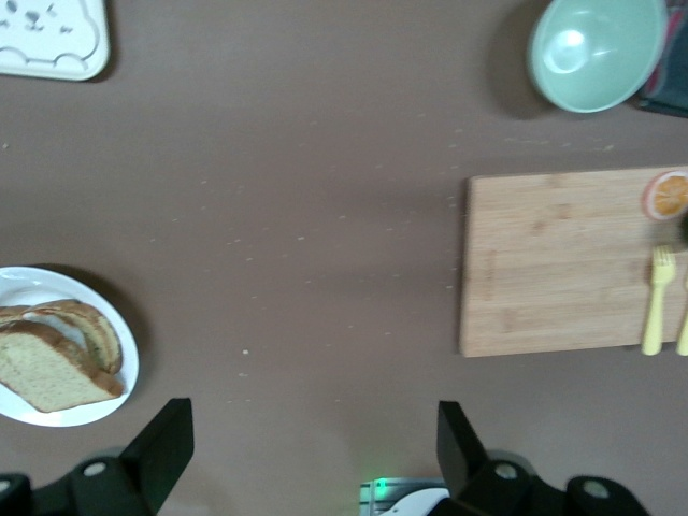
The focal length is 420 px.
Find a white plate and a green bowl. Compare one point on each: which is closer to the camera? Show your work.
White plate: at (25, 285), depth: about 48.3 cm
Green bowl: at (596, 48), depth: about 42.3 cm
Compare the depths: 42.3 < 48.3
Answer: green bowl
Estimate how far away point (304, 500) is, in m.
0.652
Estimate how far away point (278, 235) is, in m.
0.495
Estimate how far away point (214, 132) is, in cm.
45.0
